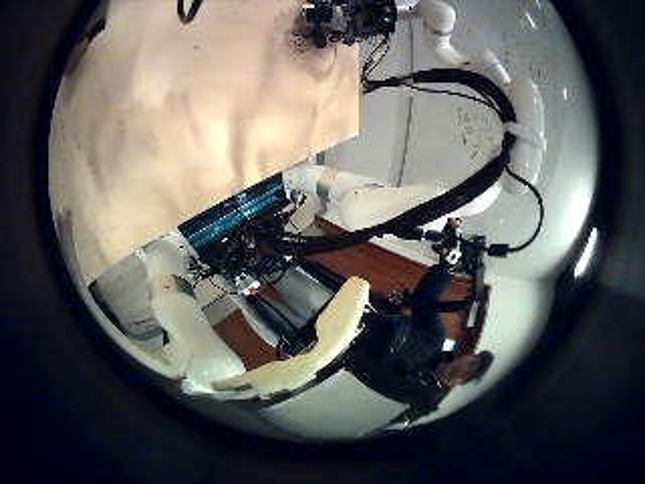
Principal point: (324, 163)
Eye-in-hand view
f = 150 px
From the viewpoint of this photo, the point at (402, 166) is 44.3 inches away.
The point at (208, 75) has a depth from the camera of 8.2 inches.
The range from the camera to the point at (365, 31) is 12.2 inches.
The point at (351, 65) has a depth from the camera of 21.8 inches.
